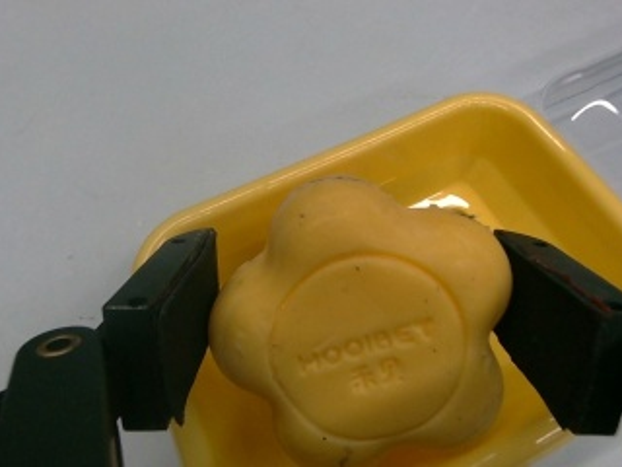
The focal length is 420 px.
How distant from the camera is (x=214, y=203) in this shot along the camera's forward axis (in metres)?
0.12

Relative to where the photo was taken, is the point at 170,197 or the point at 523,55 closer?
the point at 170,197

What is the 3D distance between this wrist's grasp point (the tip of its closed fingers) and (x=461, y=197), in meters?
0.06

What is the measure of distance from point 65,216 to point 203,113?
0.07 metres

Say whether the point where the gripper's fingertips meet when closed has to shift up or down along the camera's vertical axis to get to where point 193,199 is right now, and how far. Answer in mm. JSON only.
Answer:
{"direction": "up", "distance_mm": 21}

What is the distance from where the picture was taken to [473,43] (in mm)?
191

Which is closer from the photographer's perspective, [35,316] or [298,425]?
[298,425]

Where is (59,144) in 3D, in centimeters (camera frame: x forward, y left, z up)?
(17.4, 10.5, 3.7)

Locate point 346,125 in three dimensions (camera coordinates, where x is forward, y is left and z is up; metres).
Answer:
(0.174, -0.015, 0.044)

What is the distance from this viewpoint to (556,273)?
76 millimetres

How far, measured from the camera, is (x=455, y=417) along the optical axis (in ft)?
0.25

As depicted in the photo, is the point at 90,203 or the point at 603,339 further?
the point at 90,203

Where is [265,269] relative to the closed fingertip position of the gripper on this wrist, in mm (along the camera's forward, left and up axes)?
(-37, 18, 1)

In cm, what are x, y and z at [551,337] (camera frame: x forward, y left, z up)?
(7.6, -4.3, -1.9)

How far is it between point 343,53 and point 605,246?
13.2 cm

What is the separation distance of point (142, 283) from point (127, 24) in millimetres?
183

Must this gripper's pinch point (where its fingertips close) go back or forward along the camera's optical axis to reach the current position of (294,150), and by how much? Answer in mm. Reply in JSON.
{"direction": "forward", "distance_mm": 56}

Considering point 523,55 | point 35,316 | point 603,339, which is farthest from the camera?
point 523,55

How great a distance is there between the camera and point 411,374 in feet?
0.24

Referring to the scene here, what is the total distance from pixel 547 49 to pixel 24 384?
0.725ft

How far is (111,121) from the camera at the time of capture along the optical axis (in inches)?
7.05

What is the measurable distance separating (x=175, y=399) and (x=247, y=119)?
130 millimetres

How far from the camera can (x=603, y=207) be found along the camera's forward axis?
114 mm

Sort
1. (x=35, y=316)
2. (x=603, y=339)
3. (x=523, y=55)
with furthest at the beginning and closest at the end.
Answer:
1. (x=523, y=55)
2. (x=35, y=316)
3. (x=603, y=339)

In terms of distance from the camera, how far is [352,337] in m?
0.07

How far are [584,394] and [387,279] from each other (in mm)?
37

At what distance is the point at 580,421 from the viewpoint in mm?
70
